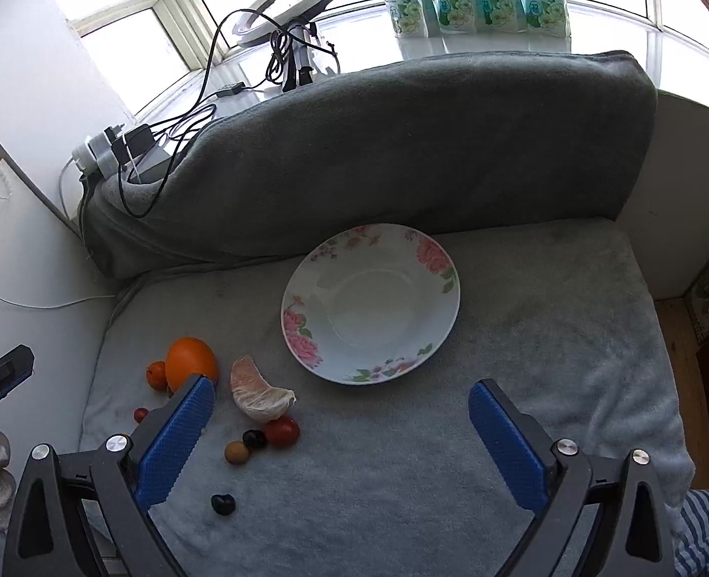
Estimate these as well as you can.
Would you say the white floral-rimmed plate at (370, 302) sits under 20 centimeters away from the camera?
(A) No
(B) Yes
(A)
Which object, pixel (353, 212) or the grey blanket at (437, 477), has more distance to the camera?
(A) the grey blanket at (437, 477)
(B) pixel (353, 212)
(B)
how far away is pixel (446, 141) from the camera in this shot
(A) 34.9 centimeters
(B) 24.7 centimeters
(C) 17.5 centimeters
(B)
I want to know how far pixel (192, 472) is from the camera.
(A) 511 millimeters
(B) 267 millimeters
(B)
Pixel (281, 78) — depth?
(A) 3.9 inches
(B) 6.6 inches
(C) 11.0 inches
(C)
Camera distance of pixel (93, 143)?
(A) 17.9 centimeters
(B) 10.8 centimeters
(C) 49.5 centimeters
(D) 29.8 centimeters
(D)
